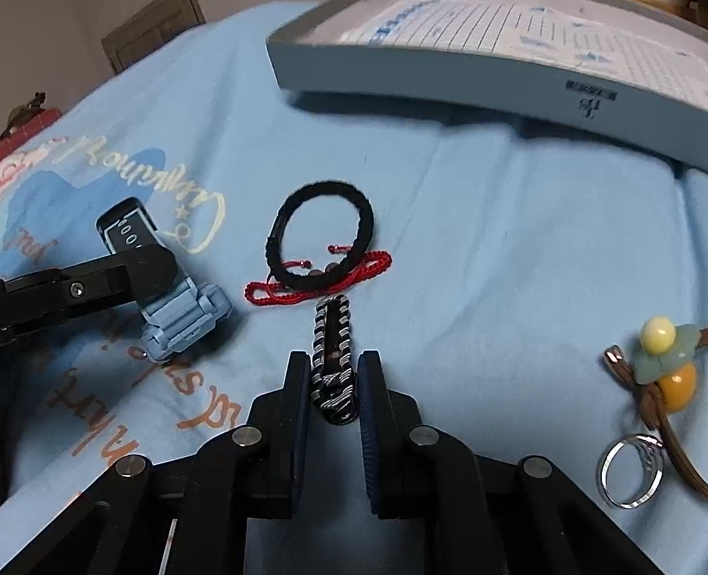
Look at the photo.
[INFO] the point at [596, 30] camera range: 0.217 m
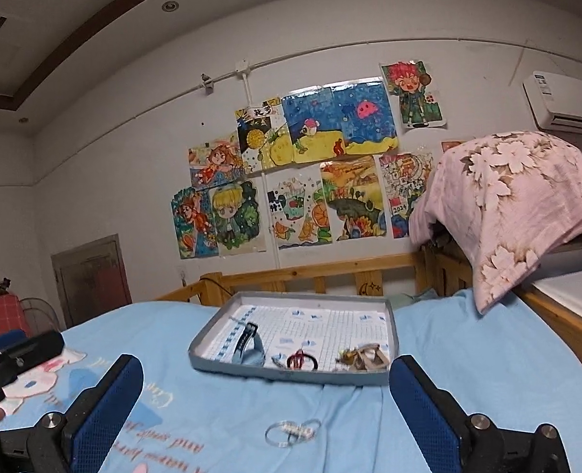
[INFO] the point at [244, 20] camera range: 1.341 m
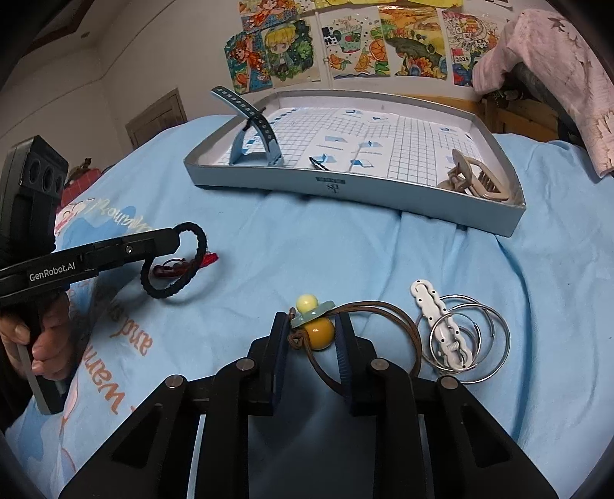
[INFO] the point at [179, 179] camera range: 0.266 m
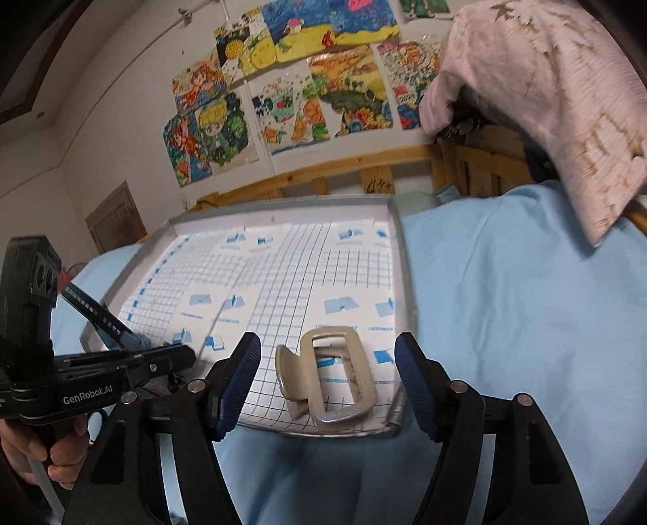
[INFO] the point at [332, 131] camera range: 0.843 m
